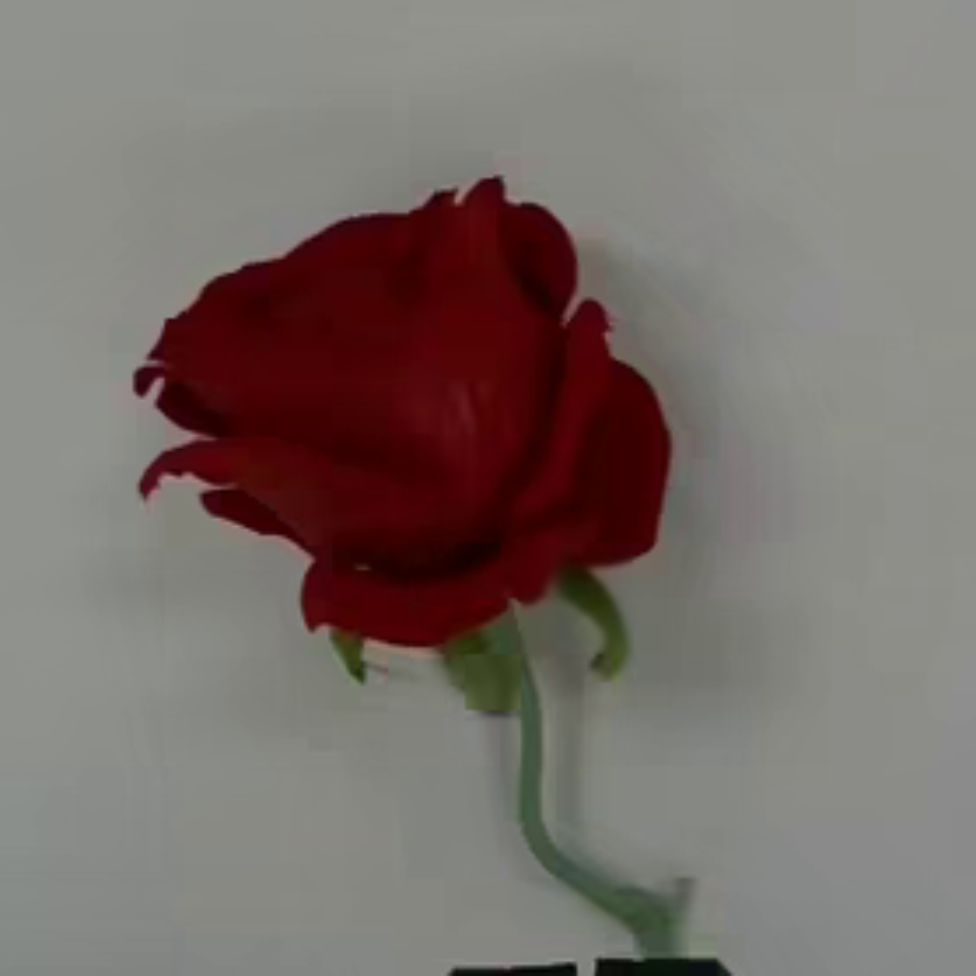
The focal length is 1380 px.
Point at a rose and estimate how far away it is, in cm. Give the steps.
Pixel: (425, 407)
Opposite edges: (301, 242), (485, 623)
Size in pixels = √((485 − 301)² + (623 − 242)²) = 423 px
Real size ≈ 7.2 cm
Distance = focal length × real size ÷ size in pixels = 1380 × 7.2 ÷ 423 = 23.5 cm
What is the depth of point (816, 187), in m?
0.267
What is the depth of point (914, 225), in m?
0.263
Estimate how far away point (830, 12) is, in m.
0.269
